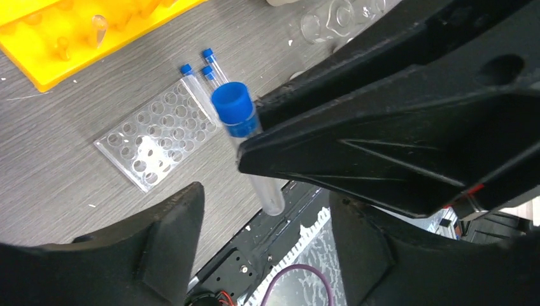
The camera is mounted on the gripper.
quick one: does the yellow tube rack located at 55,38 have to move left or right to line up with the gripper? -> right
with the small blue-capped tube located at 231,100 as reference, is the yellow tube rack located at 55,38 up or down in the image -> up
Given that the yellow tube rack located at 55,38 won't move, must the small blue-capped tube located at 231,100 go left or right to reach it? -> left
Okay, so there's the small blue-capped tube located at 231,100. Is the yellow tube rack located at 55,38 closer to the camera than that, or farther? -> farther
